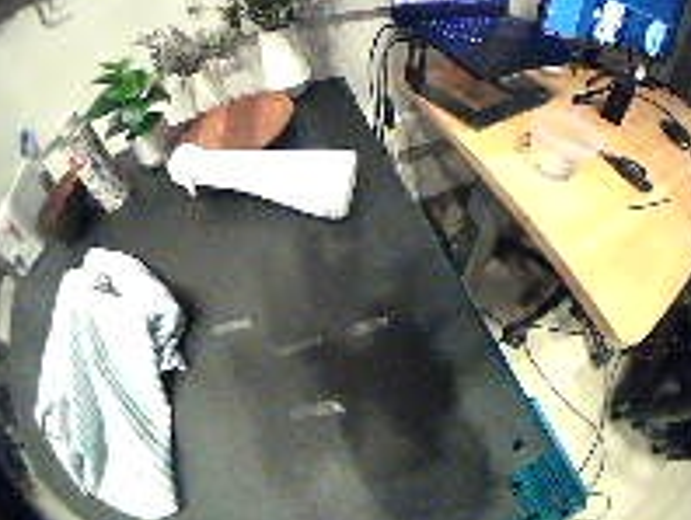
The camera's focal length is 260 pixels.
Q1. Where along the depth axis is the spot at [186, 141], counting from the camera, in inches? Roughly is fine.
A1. approx. 18 in

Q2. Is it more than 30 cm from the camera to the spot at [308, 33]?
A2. yes

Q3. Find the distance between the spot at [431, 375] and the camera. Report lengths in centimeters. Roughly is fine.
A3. approx. 23 cm

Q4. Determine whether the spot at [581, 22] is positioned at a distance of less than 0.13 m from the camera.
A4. no

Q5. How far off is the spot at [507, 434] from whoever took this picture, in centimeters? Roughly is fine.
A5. approx. 18 cm

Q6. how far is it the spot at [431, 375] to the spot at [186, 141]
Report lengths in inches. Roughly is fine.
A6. approx. 22 in

